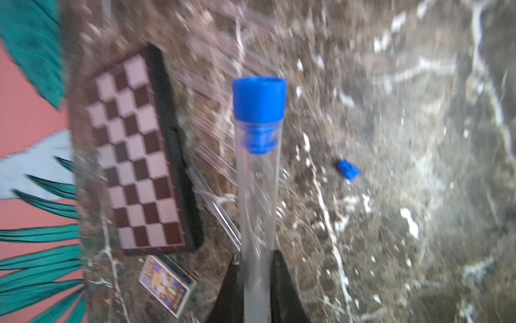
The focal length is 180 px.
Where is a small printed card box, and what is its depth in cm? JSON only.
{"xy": [167, 285], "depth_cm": 28.8}
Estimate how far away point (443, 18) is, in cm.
17.2
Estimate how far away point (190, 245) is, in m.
0.25
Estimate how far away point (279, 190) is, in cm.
23.6
